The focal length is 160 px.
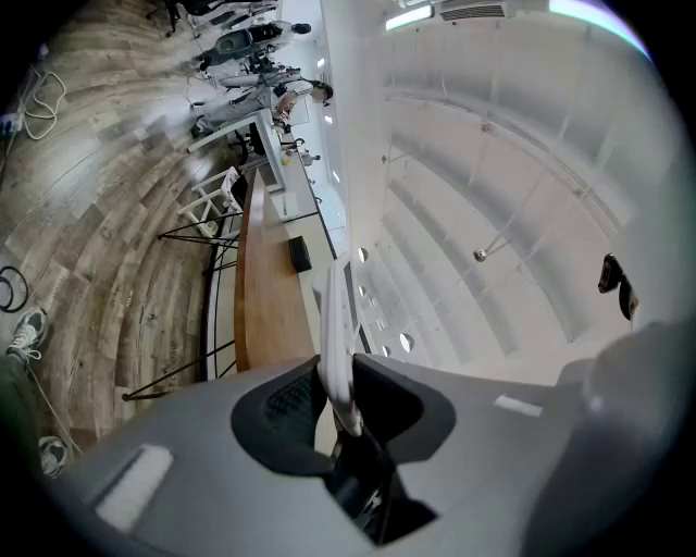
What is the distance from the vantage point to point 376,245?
252.03 inches

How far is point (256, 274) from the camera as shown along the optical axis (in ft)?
1.395

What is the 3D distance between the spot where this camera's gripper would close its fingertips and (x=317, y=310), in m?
0.831

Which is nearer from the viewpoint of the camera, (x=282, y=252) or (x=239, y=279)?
(x=239, y=279)

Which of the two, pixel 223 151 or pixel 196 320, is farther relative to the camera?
pixel 223 151

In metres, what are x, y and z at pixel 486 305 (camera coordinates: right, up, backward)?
(2.593, -0.554, -2.469)

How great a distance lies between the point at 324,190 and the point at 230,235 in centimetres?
529.6

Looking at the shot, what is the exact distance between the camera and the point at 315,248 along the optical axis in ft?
3.710

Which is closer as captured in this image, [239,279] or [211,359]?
[239,279]

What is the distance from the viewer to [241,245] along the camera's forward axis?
40.0 centimetres

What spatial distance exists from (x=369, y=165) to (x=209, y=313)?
189.11 inches

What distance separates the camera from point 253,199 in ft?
1.762

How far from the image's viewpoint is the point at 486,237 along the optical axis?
214.3 cm

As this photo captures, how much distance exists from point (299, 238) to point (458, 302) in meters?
3.546

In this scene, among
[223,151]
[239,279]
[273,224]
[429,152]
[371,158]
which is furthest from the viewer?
[371,158]

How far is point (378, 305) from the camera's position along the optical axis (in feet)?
21.859

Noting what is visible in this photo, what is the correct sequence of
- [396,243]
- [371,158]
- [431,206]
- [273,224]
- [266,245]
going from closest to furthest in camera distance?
[266,245]
[273,224]
[431,206]
[371,158]
[396,243]

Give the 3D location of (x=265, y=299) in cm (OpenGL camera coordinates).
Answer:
(-23.3, -7.1, -44.7)

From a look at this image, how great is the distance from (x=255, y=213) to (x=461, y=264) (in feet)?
11.487

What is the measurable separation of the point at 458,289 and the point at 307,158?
18.219 feet

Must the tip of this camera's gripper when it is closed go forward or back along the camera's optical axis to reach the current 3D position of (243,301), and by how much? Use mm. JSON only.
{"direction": "forward", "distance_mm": 216}

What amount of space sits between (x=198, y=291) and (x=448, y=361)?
5.023m

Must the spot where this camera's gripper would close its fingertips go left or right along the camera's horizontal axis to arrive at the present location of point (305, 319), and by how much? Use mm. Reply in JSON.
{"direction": "left", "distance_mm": 225}

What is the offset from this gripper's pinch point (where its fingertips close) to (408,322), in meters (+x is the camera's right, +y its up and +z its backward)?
(2.062, -1.527, -5.056)

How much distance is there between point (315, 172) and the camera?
516.7cm

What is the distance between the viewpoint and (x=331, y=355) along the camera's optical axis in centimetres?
8.9

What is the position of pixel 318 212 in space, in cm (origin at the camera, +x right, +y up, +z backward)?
(-23.8, 53.3, -133.6)
